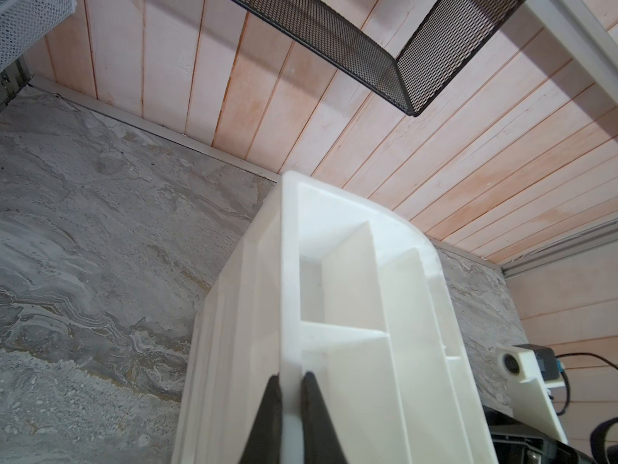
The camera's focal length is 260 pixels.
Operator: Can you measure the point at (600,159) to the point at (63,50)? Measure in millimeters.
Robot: 908 mm
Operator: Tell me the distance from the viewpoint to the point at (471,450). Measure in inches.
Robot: 6.2 in
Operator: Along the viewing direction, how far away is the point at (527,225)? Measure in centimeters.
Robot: 67.6 cm
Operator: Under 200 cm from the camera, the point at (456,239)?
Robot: yes
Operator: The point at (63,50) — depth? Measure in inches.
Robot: 13.8 in
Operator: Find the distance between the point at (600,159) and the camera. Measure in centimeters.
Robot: 52.0 cm
